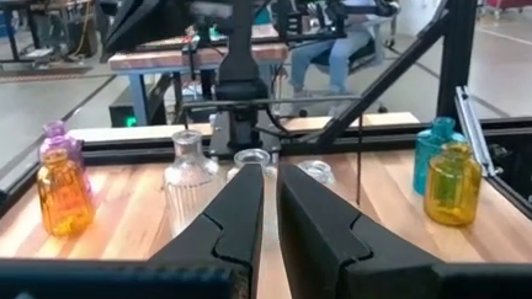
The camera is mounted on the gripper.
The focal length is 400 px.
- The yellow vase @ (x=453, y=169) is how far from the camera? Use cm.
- 49.1cm
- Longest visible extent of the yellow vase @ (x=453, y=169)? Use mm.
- 103mm
